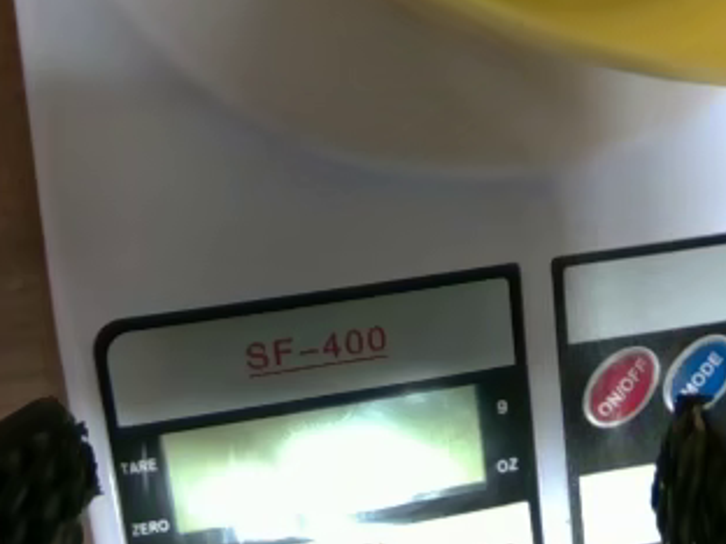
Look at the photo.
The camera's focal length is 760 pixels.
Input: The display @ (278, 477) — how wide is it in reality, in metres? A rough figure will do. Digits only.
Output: 0.02
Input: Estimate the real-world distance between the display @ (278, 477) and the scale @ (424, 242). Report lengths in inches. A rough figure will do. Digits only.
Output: 2
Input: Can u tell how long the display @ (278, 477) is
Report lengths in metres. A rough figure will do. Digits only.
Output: 0.05
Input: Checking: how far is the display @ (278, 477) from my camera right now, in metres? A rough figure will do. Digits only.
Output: 0.12
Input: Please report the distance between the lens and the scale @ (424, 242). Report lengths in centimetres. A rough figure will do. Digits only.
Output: 12
